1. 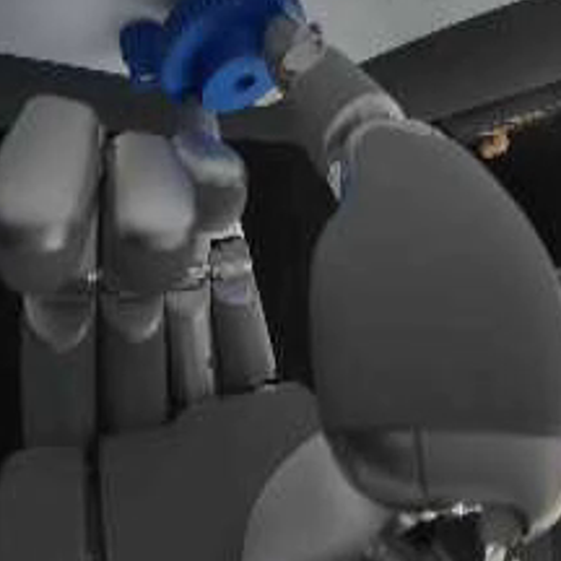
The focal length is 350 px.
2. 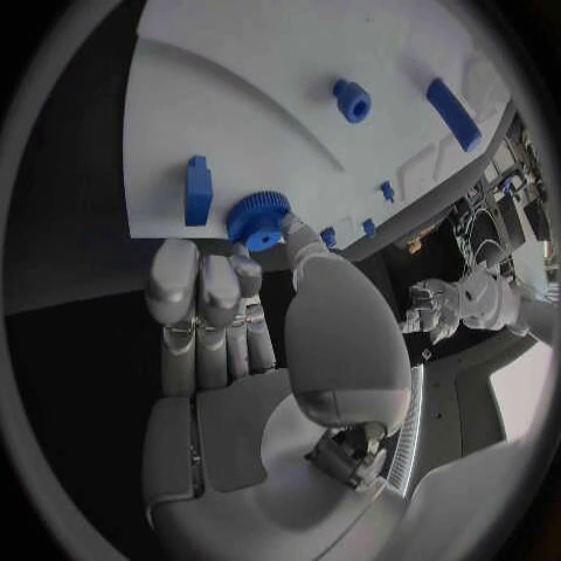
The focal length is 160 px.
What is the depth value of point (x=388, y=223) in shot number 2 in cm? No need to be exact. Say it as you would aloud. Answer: Thirty-three centimetres
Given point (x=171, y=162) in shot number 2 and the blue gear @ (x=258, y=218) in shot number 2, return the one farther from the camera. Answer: The blue gear @ (x=258, y=218) in shot number 2
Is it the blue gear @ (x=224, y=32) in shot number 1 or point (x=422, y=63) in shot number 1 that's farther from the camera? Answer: Point (x=422, y=63) in shot number 1
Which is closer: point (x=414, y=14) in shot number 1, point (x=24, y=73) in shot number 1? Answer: Point (x=24, y=73) in shot number 1
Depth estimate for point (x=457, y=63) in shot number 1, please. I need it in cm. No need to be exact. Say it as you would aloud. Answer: Twenty-nine centimetres
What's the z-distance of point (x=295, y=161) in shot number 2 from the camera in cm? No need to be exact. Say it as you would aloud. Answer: Ten centimetres
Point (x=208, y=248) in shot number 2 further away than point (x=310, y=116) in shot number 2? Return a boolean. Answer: True
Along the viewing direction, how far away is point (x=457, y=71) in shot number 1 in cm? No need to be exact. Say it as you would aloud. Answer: Thirty-two centimetres
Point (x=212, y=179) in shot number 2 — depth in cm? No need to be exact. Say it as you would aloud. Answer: Nine centimetres
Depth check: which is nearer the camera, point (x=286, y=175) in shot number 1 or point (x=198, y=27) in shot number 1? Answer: Point (x=198, y=27) in shot number 1
